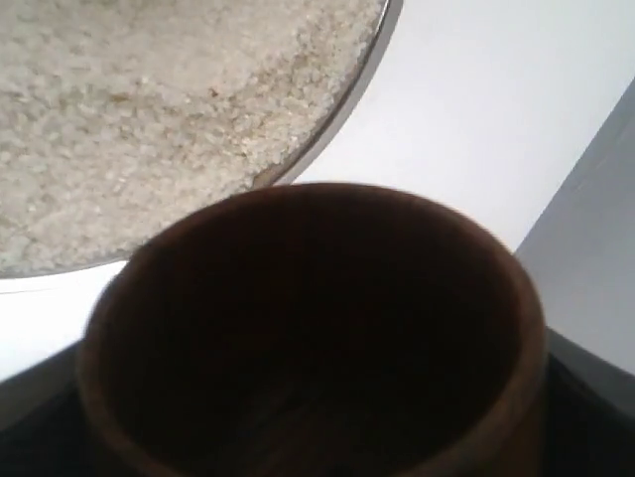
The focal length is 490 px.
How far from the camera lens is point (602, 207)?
521 mm

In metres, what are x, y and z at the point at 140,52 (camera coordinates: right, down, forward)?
(-0.057, -0.054, 0.160)

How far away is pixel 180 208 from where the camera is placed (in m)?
0.190

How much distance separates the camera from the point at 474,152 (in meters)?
0.334

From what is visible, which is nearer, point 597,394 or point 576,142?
point 597,394

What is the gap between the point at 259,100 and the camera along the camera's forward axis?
187 mm

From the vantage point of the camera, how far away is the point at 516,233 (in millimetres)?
445

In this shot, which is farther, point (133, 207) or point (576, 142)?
point (576, 142)

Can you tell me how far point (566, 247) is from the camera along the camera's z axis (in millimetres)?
542

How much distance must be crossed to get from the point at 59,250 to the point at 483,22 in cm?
23.5

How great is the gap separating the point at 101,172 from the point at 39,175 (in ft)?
0.061

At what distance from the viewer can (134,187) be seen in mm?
177

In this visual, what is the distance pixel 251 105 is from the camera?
0.612ft

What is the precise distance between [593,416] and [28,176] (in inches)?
6.41

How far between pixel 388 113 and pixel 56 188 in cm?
17.1

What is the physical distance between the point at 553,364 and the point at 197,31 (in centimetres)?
14.4

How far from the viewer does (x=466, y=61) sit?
0.909 feet

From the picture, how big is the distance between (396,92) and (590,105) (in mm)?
202

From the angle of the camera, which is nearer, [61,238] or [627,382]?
[627,382]

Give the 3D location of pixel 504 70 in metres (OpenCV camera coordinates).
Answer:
(0.114, -0.090, 0.299)

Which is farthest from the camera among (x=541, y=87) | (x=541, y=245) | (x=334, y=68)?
(x=541, y=245)

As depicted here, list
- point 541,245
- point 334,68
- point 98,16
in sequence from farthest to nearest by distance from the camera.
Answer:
1. point 541,245
2. point 334,68
3. point 98,16

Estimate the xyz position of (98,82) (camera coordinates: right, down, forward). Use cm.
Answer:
(-6.9, -4.3, 15.7)
